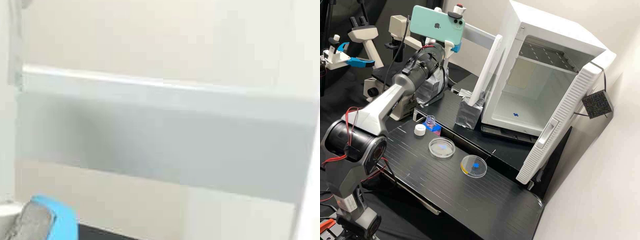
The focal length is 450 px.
* **depth of the stand @ [165, 132]:** 237mm
* **the spot at pixel [142, 19] observed depth:** 1005mm
* **the spot at pixel [86, 62] vs the spot at pixel [36, 85] closest:** the spot at pixel [36, 85]
* **deeper object, the spot at pixel [109, 77] vs the spot at pixel [168, 44]:** the spot at pixel [168, 44]
* **distance from the spot at pixel [36, 85] to the spot at pixel [86, 62]:** 820mm
* **the spot at pixel [104, 63] distance from viewpoint:** 1047mm
* **camera range to the spot at pixel [199, 35]:** 981mm
